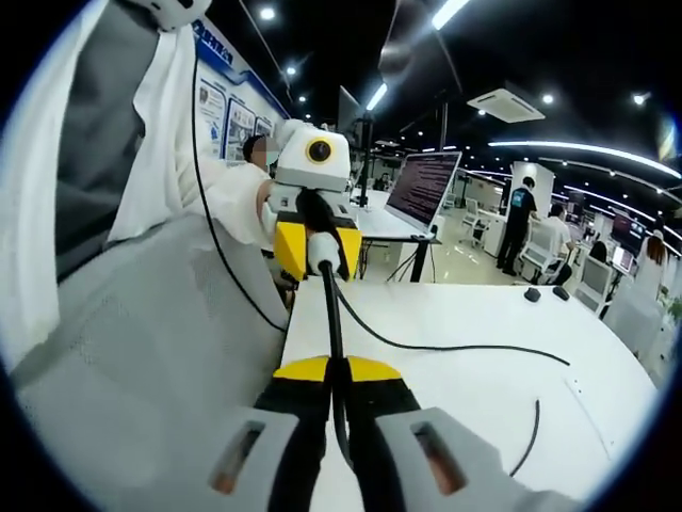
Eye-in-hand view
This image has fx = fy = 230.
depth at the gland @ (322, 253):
15 cm.
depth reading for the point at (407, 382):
30 cm.
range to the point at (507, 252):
283 cm.
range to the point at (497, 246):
335 cm.
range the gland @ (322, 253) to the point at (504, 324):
55 cm.
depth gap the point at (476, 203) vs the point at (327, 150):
366 cm.
